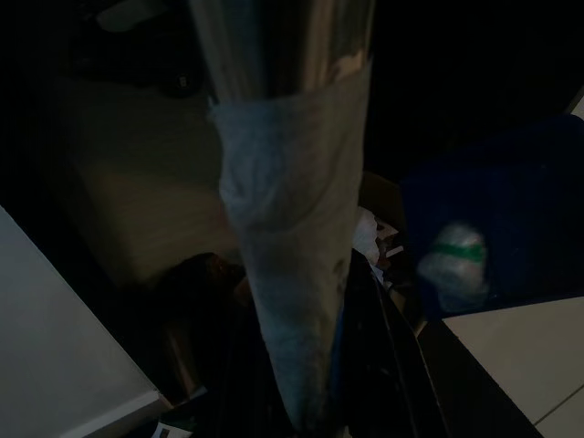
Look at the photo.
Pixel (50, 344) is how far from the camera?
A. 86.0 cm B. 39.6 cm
B.
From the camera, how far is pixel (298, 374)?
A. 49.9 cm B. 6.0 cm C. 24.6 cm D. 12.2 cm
B.
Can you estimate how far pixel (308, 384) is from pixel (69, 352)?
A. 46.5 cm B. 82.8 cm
A.
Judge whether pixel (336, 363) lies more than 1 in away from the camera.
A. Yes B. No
A.
